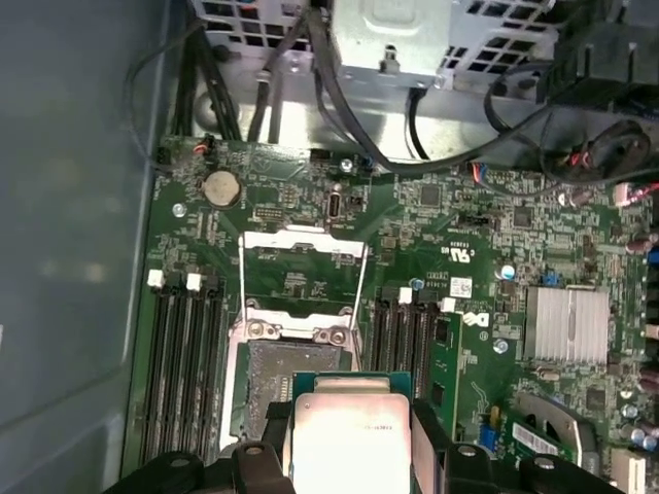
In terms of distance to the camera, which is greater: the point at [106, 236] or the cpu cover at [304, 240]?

The cpu cover at [304, 240].

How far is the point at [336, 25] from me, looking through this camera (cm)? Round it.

The camera is 16 centimetres from the point at [336, 25].

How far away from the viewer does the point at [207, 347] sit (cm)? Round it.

The depth is 23 centimetres.

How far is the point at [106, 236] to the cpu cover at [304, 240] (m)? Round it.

roughly 0.10 metres

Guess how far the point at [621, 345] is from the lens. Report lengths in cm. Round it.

25 centimetres.

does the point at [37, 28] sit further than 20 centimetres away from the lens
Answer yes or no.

No.

